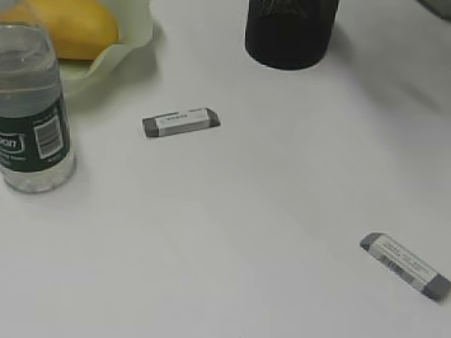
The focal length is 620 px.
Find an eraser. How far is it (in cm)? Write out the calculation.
Position in the image: (407, 267)
Edges: (366, 235), (448, 296)
Size in pixels = √((448 - 366)² + (296 - 235)²) = 102 px
Real size ≈ 6.6 cm
Depth = focal length × real size / size in pixels = 620 × 6.6 / 102 = 40.1 cm
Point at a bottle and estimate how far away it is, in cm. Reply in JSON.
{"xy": [19, 103], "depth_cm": 41.6}
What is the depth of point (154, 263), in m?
0.441
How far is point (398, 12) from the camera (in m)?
0.627
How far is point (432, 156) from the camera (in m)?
0.501
